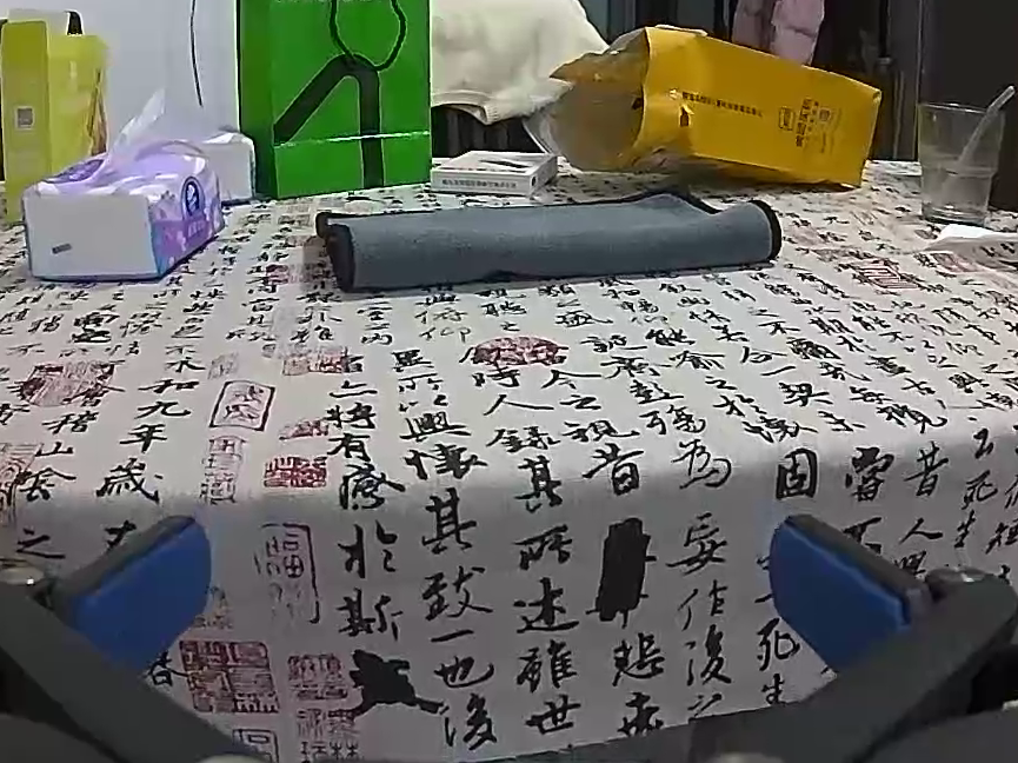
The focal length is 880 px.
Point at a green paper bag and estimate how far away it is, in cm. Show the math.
Location: (333, 52)
Opposite edges: (239, 57), (429, 52)
Size in the image = √((429 - 239)² + (57 - 52)²) = 190 px
Actual size ≈ 18.8 cm
Distance from the camera = focal length · actual size / size in the image = 880 · 18.8 / 190 = 87.1 cm
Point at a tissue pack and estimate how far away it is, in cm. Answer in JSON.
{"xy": [120, 218], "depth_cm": 51.5}
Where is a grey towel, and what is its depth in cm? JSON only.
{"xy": [551, 244], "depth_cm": 52.9}
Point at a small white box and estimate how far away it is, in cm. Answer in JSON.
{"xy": [493, 173], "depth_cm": 81.4}
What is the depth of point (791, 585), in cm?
13.1
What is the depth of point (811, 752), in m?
0.061
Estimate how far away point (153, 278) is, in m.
0.532
